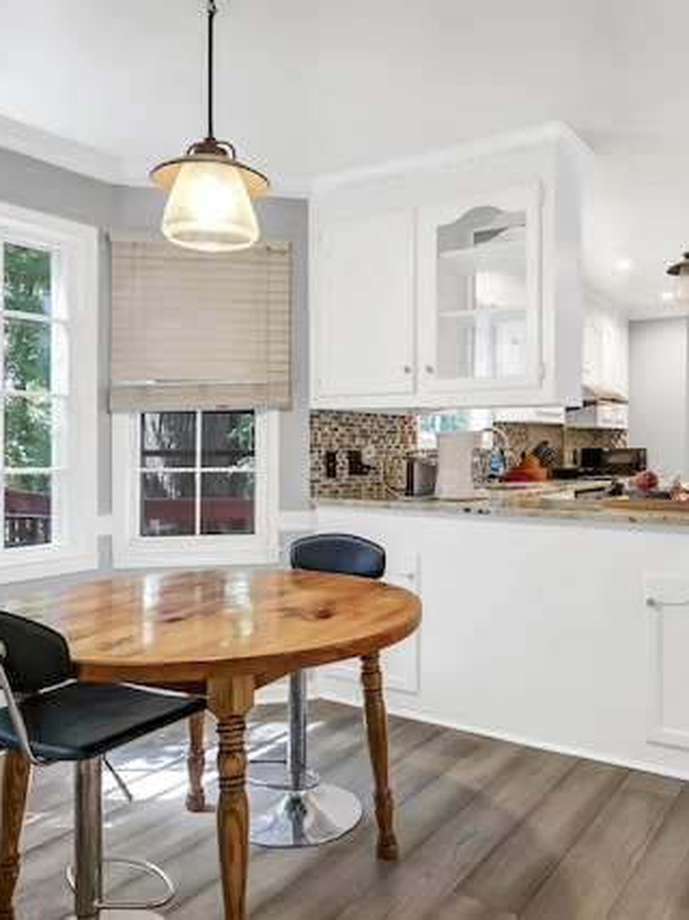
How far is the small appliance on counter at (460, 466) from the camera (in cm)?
343.8
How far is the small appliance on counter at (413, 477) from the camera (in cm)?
346.9
